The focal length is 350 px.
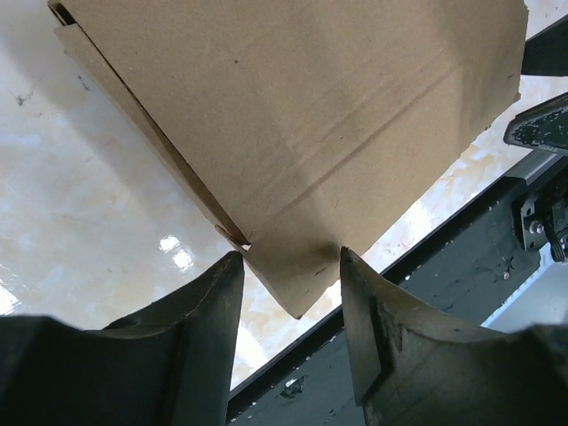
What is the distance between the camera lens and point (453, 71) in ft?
0.511

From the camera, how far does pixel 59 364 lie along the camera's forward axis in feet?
0.125

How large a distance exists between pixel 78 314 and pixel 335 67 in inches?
6.47

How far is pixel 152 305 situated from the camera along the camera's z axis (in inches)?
3.48

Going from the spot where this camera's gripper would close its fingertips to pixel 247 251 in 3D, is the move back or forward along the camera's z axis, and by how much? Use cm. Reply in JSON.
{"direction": "back", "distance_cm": 2.5}

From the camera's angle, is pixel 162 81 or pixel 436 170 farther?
pixel 436 170

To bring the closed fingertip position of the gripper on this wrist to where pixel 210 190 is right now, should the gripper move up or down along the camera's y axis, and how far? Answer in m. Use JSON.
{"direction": "up", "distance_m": 0.027}

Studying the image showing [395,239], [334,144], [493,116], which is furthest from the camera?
[395,239]

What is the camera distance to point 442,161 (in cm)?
17.3

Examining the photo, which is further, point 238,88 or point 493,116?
point 493,116

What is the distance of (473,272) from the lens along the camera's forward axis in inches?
12.27

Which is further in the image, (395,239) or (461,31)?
(395,239)

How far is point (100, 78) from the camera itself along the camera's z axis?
0.337 feet

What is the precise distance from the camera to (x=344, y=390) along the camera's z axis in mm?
274

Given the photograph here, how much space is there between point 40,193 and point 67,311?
0.059 meters

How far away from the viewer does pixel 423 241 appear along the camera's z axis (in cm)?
28.1

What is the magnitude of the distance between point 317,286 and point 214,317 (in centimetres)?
6.4

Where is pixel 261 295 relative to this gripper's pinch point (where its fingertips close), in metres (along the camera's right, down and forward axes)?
(-0.018, 0.032, 0.067)

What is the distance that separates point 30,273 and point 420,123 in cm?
18.7

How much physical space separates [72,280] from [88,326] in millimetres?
26

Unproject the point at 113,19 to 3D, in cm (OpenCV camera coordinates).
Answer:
(-5.1, -5.6, 9.9)

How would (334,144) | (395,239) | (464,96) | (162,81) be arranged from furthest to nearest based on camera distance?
(395,239) → (464,96) → (334,144) → (162,81)

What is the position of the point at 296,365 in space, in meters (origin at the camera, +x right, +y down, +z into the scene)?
(0.006, 0.108, 0.247)

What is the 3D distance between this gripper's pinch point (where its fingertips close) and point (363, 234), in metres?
0.035

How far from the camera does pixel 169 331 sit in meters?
0.064

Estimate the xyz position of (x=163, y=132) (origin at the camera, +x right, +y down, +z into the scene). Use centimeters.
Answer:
(-3.9, -2.5, 10.9)
